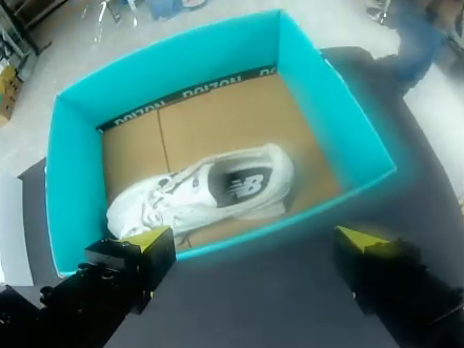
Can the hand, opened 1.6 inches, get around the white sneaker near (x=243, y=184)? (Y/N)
N
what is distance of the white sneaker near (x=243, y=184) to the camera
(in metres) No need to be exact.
0.29 metres
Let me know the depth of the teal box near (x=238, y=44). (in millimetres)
337 millimetres
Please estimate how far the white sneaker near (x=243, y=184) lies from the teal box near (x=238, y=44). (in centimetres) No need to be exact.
22 centimetres
